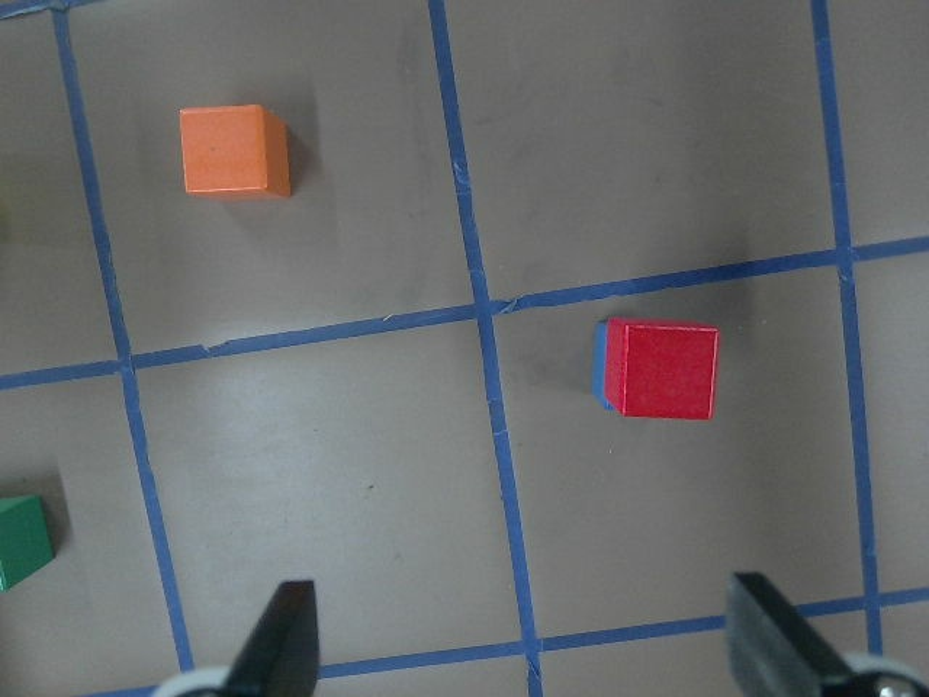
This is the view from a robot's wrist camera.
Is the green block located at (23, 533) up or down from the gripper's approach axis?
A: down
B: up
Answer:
A
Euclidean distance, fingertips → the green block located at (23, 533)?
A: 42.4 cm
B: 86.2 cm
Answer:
A
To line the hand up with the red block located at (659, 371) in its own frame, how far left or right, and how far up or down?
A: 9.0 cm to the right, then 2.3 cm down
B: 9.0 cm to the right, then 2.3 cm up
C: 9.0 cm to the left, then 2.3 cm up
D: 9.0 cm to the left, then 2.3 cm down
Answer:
B
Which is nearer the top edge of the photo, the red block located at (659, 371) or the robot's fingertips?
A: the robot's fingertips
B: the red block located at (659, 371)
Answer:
B
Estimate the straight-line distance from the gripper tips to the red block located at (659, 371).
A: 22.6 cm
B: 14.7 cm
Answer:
A
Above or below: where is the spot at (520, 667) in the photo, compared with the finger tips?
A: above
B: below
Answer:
B
